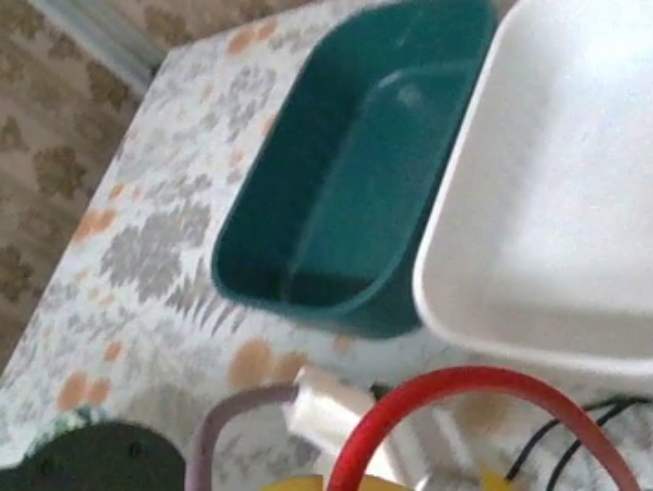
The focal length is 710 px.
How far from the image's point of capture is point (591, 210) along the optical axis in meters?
0.40

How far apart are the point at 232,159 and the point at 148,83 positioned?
34.0 centimetres

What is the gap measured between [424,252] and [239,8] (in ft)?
1.71

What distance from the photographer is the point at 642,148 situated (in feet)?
1.31

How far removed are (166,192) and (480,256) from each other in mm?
396

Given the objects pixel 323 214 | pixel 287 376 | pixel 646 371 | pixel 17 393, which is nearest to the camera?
pixel 646 371

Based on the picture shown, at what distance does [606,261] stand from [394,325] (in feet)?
0.40

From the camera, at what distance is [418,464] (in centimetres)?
23.0

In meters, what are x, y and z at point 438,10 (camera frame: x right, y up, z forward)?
(0.078, 0.163, 0.492)

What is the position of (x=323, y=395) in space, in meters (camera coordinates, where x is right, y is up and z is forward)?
(-0.001, -0.055, 0.262)

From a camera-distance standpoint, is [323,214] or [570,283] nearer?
[570,283]

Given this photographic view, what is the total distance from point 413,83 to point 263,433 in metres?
0.28

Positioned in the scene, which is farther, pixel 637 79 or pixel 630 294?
pixel 637 79

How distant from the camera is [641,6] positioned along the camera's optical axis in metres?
0.41

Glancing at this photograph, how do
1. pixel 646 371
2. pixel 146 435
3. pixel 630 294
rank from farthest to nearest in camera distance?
1. pixel 630 294
2. pixel 646 371
3. pixel 146 435

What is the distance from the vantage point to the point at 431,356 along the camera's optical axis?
419 millimetres

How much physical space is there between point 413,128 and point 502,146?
0.378 ft

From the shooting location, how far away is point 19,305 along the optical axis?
82.5 centimetres

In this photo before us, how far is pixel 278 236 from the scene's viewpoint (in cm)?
51.9

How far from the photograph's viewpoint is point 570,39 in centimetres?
44.1

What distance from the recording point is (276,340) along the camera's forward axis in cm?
50.5

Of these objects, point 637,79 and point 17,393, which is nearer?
point 637,79

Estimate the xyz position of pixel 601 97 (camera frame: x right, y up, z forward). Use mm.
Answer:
(167, 90, 433)
